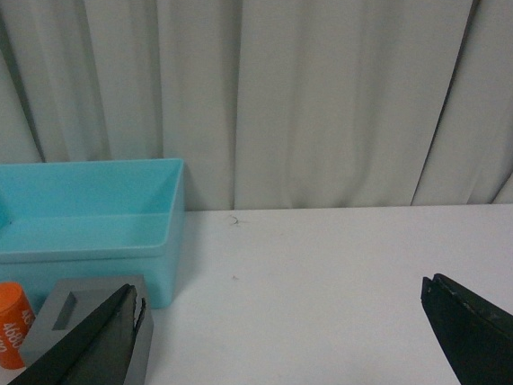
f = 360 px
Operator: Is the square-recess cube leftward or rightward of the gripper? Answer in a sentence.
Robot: The square-recess cube is positioned to the gripper's left.
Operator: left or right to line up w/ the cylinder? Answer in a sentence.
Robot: Relative to my fingers, the cylinder is on my left.
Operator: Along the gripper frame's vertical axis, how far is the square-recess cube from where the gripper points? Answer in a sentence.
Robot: In the gripper frame, the vertical correction needed to align with the square-recess cube is 0.194m down.
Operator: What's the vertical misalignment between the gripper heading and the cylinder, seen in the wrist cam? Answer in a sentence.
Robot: The gripper's vertical error to the cylinder, expressed in its own frame, is 0.195m down.
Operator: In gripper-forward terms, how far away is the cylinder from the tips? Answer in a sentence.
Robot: For the fingertips to be even with the cylinder, the arm must advance 0.157m.
